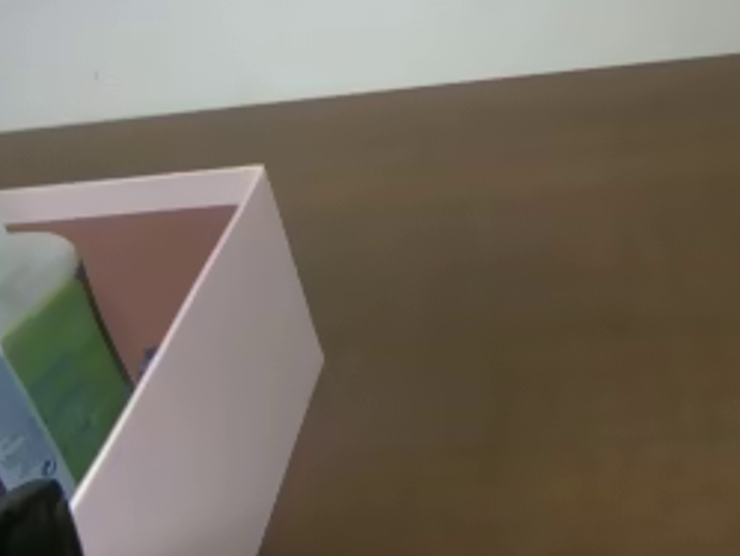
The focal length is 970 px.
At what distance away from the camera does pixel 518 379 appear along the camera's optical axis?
1.225ft

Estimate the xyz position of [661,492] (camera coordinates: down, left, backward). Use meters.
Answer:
(0.070, -0.096, -0.311)

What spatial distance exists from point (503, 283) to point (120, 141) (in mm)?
328

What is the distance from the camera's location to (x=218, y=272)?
0.318 meters

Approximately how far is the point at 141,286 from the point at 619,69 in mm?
339

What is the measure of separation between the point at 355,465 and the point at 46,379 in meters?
0.110

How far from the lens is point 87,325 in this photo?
12.56 inches

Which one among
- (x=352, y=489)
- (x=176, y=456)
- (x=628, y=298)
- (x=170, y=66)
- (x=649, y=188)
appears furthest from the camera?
(x=170, y=66)

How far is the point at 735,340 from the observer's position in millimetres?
362

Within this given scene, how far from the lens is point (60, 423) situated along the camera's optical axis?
12.14 inches

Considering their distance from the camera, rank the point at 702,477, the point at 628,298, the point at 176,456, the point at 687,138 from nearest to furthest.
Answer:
the point at 176,456, the point at 702,477, the point at 628,298, the point at 687,138

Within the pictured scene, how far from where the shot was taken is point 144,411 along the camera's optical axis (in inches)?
10.53

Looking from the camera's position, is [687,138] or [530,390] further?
[687,138]

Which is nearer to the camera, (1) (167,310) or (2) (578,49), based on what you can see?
(1) (167,310)

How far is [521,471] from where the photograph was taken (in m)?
0.335

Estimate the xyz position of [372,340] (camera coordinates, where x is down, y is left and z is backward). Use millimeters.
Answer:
(26, -3, -417)

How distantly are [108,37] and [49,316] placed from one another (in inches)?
15.84

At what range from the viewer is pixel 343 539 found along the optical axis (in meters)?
0.330

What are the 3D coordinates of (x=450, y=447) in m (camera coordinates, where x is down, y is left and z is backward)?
(0.060, -0.030, -0.352)

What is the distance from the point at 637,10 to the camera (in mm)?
575

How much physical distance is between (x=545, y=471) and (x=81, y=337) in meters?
0.155

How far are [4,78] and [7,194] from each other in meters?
0.345

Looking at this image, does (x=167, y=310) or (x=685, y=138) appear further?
(x=685, y=138)
